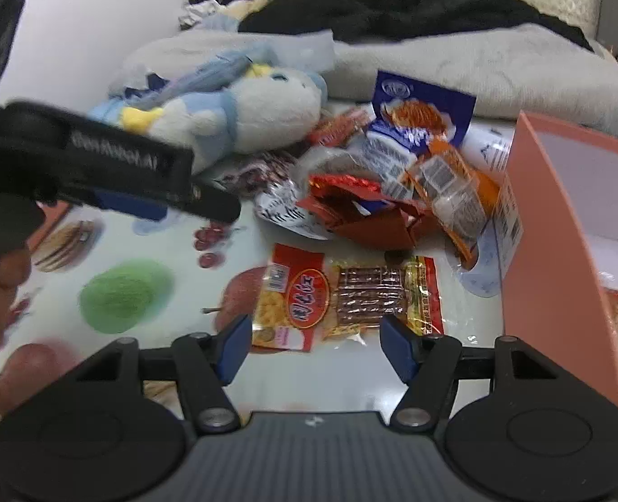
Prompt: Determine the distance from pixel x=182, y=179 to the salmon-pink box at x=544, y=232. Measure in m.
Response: Approximately 0.203 meters.

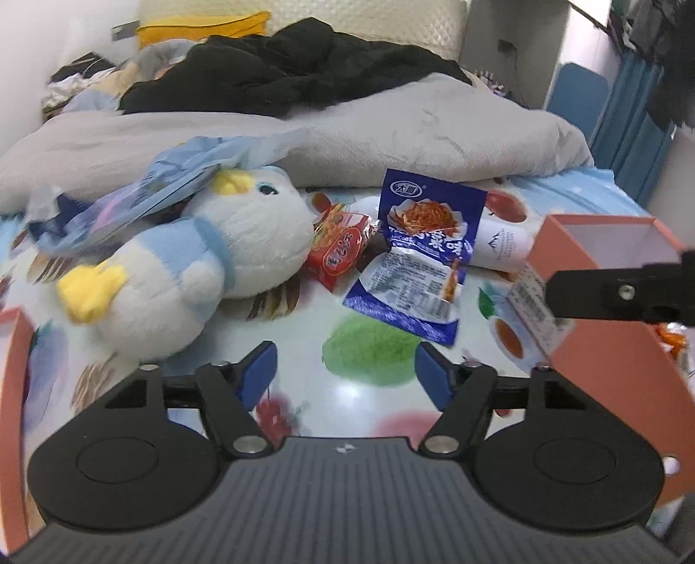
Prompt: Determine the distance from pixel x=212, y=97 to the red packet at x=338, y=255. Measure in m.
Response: Approximately 0.413 meters.

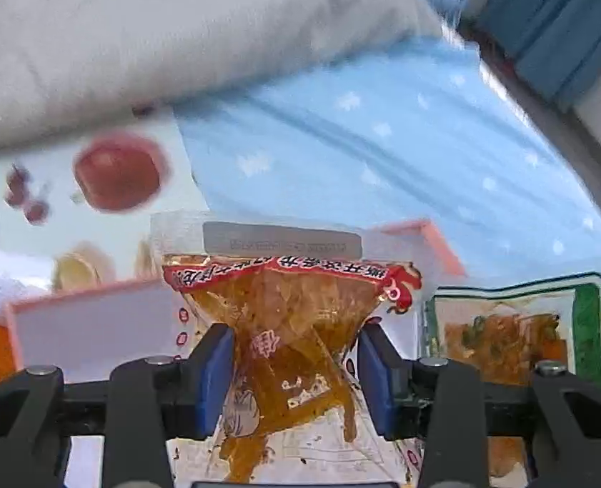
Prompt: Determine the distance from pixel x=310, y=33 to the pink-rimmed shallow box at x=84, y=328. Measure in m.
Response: Approximately 0.479 meters.

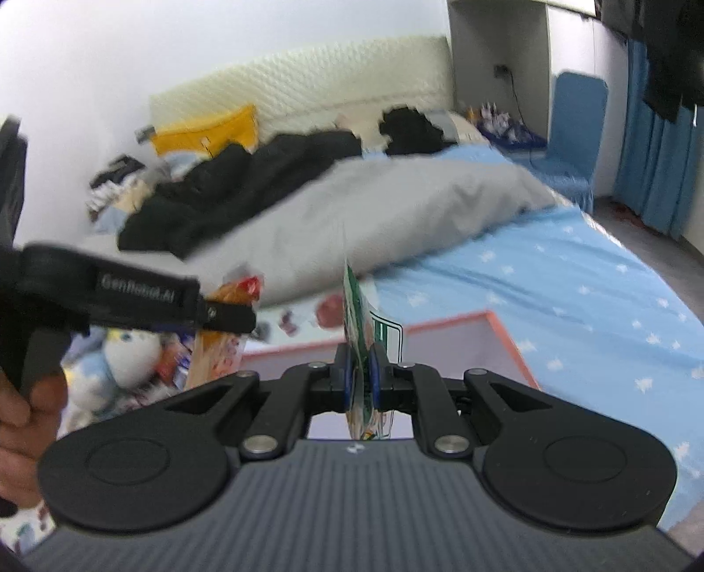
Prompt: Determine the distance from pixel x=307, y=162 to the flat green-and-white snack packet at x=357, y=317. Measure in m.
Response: Approximately 0.804 meters.

